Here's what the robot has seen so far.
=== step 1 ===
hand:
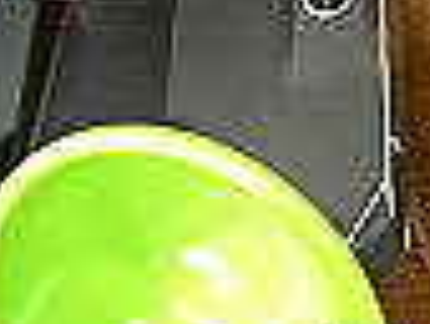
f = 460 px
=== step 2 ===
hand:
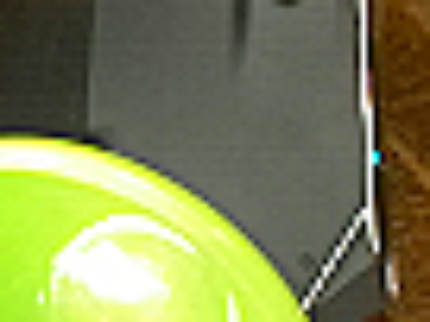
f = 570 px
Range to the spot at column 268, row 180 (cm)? 42.1 centimetres or so.
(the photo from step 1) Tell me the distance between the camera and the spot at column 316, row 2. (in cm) Roughly 43.6 centimetres from the viewpoint.
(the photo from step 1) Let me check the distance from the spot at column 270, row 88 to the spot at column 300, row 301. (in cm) I get 31.9 centimetres.
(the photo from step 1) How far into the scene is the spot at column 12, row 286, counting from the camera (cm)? That's 15.6 centimetres.
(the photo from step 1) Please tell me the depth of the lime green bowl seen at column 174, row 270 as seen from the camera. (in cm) The depth is 17.3 centimetres.
